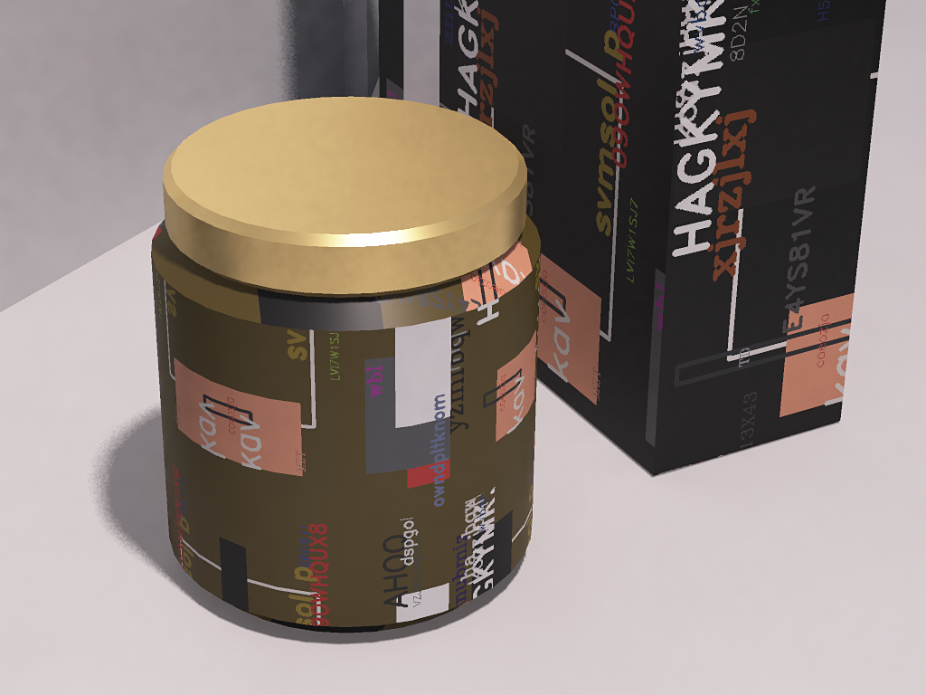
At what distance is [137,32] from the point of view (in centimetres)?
66.2

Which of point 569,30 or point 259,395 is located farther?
point 569,30

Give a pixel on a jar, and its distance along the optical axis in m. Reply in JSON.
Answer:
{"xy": [347, 360], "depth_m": 0.457}

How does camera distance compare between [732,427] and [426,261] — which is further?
[732,427]

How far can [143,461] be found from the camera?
56.5 cm

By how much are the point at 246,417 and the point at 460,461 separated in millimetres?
49

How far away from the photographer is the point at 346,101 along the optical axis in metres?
0.515

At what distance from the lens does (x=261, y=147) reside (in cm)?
49.0

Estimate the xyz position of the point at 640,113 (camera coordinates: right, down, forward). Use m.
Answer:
(0.044, -0.057, 0.526)

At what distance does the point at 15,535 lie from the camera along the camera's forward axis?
533 mm

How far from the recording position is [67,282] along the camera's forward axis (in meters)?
0.657

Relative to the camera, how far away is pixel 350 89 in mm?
777

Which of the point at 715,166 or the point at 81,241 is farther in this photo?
the point at 81,241

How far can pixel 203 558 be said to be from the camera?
1.636ft

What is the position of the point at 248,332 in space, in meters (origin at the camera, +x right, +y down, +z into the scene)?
(-0.046, -0.003, 0.459)

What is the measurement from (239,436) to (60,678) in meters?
0.069

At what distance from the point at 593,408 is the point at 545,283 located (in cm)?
3.7

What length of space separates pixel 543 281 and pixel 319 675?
0.151 meters
